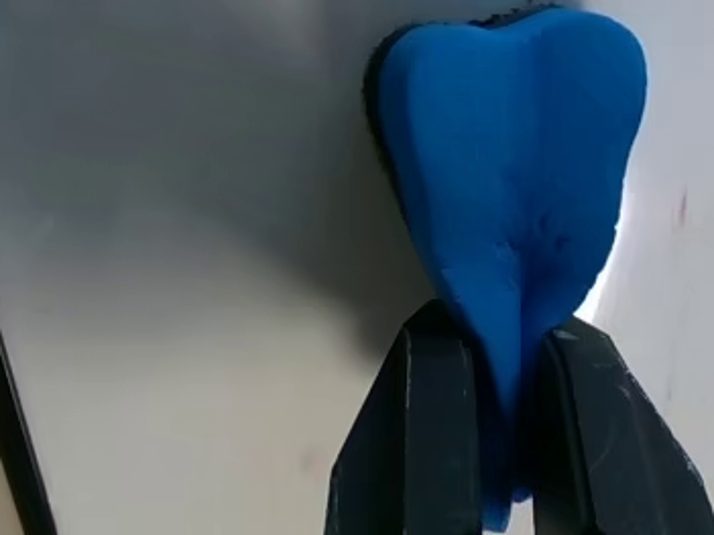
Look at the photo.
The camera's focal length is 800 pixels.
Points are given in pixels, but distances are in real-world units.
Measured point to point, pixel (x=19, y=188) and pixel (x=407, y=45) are 5.5 cm apart.
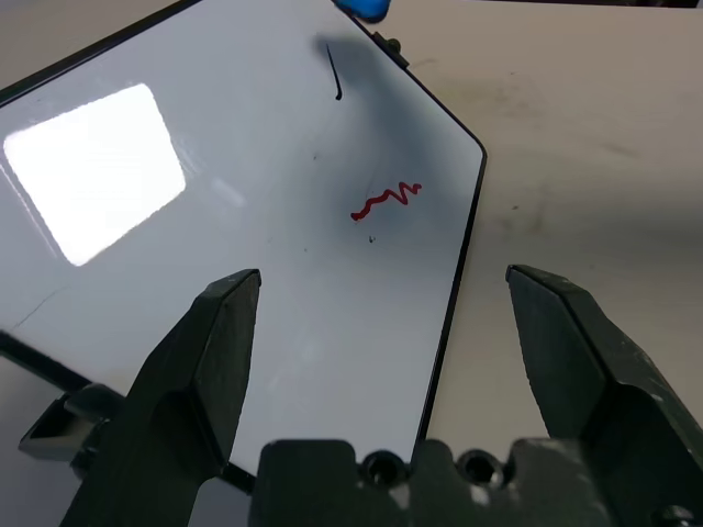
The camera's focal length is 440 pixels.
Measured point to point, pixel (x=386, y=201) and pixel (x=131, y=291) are 14.3 cm apart.
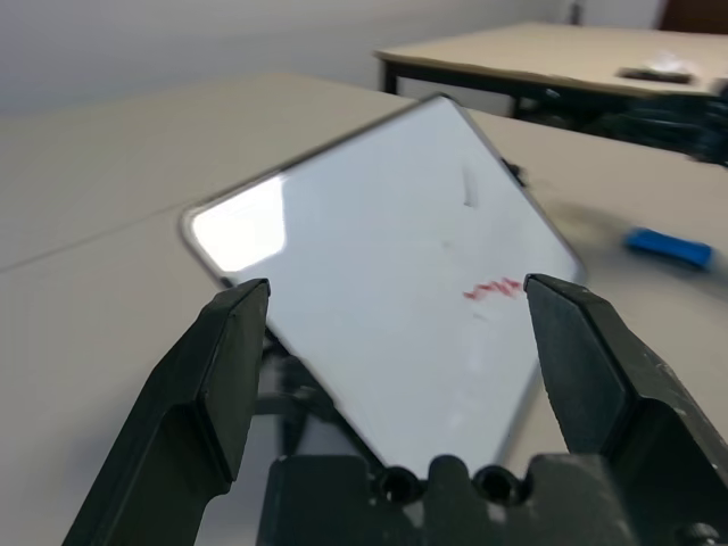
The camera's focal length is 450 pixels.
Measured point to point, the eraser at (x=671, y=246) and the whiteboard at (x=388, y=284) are 31.5 cm apart.
